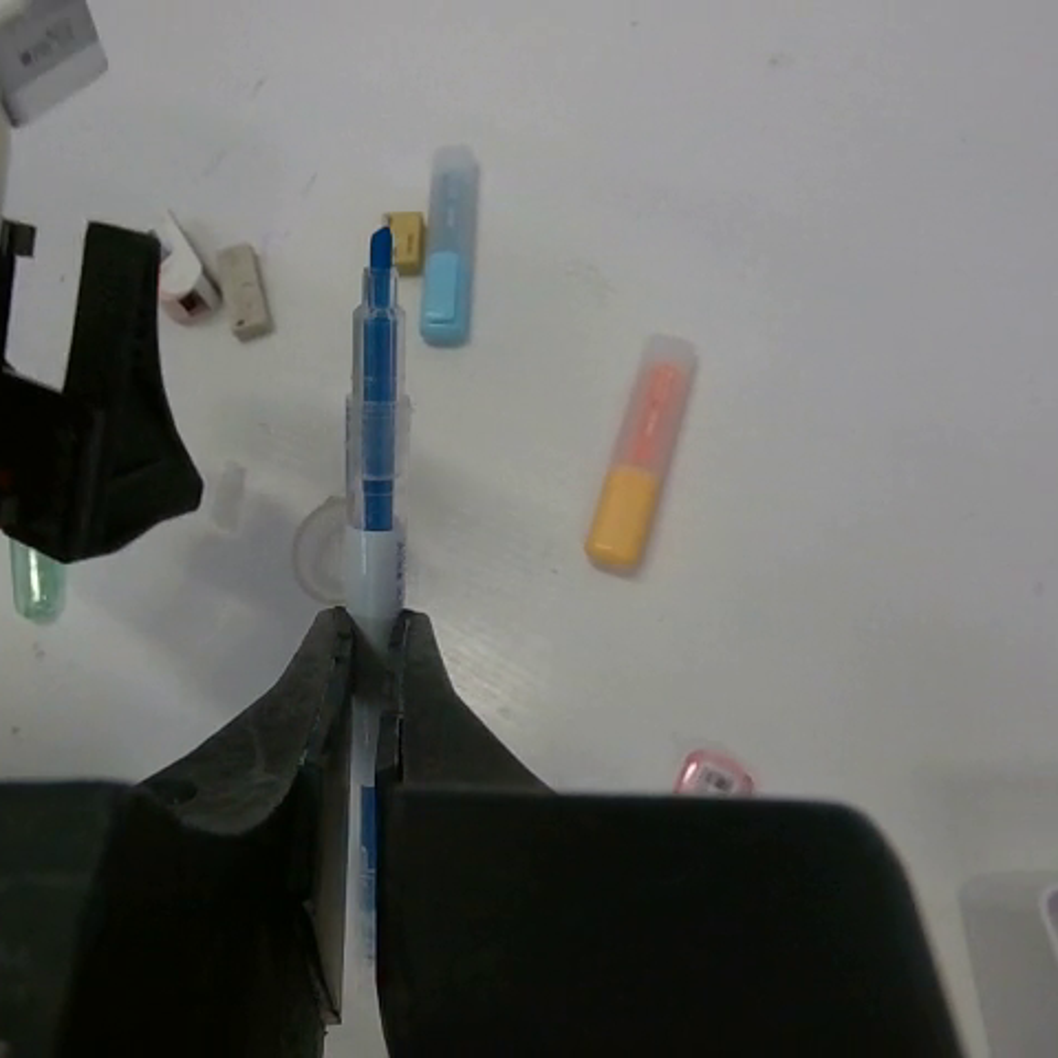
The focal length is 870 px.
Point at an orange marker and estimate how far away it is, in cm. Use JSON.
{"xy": [646, 439], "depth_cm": 39.5}
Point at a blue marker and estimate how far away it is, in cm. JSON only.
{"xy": [446, 309], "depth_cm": 43.4}
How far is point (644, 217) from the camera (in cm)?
45.0
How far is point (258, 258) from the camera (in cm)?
48.5
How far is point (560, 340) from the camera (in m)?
0.435
